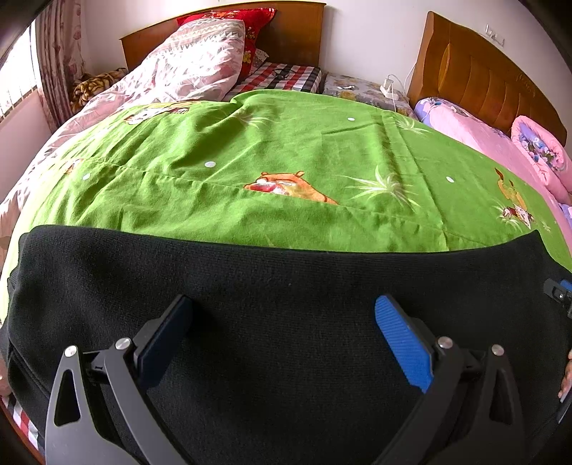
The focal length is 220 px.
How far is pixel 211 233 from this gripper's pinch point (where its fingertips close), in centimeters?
6.2

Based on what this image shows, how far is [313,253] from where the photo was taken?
0.116 meters

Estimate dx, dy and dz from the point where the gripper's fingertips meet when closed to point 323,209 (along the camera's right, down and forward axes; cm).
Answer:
(2.8, -5.4, 2.9)

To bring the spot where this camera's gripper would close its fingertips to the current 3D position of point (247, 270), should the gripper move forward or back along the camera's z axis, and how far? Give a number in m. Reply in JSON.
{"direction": "back", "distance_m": 0.023}

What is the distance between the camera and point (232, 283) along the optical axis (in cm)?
10.5

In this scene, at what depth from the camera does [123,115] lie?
23.4 centimetres

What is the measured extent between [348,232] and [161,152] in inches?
7.42

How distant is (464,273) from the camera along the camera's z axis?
0.370ft

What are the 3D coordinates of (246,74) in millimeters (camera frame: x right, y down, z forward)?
(-180, -753, 818)

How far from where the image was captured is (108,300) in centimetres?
9.2

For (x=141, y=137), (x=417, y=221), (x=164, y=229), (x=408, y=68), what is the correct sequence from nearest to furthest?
(x=164, y=229)
(x=417, y=221)
(x=141, y=137)
(x=408, y=68)

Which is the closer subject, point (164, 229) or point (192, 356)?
point (192, 356)

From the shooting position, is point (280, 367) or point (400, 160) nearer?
point (280, 367)

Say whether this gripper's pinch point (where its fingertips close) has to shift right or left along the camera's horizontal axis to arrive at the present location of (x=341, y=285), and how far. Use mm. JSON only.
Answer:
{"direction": "right", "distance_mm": 29}

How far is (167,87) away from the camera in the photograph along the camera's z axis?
1.934 feet

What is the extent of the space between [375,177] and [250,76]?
99.9 centimetres

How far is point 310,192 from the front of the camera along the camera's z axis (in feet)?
0.562

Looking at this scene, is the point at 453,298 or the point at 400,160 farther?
the point at 400,160

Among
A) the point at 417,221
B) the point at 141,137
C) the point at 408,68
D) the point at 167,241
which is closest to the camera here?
the point at 167,241

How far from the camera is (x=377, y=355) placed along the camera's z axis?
0.300 ft

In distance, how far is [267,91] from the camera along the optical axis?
297mm

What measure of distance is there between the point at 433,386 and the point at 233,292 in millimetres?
94

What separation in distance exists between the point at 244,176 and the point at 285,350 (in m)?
0.137

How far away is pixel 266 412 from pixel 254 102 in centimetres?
33.1

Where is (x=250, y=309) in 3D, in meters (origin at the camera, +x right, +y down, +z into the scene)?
(-0.017, 0.035, 0.101)

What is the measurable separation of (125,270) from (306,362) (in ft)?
0.354

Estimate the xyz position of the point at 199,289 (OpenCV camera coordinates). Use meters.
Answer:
(-0.043, 0.026, 0.102)
